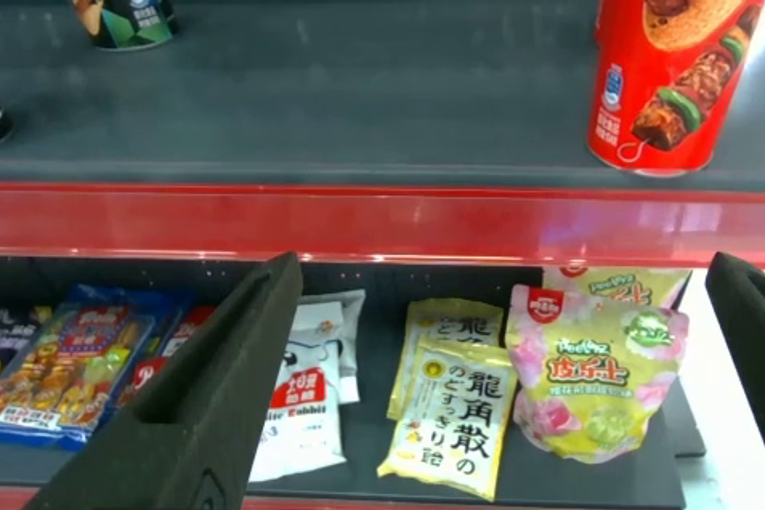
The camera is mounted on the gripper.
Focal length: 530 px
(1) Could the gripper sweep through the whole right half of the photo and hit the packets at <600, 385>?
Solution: yes
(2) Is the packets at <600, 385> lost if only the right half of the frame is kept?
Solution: no
